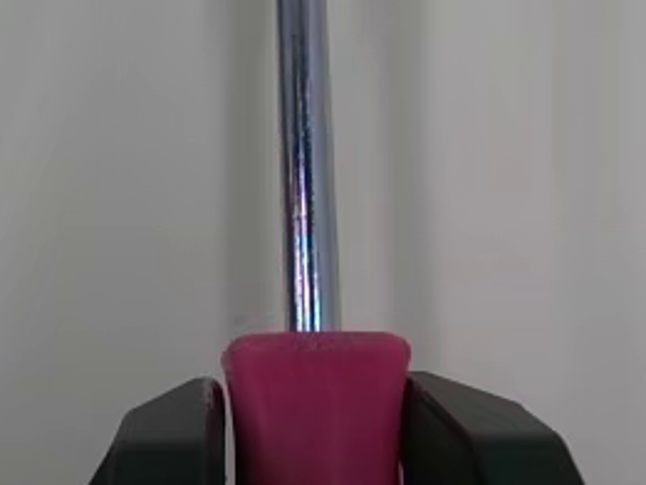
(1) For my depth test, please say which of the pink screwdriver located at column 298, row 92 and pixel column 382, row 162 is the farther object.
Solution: pixel column 382, row 162
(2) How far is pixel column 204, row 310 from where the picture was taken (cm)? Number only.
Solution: 13.0
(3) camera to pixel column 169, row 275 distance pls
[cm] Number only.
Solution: 13.2
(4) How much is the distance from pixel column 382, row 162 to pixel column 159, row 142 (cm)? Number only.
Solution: 3.2
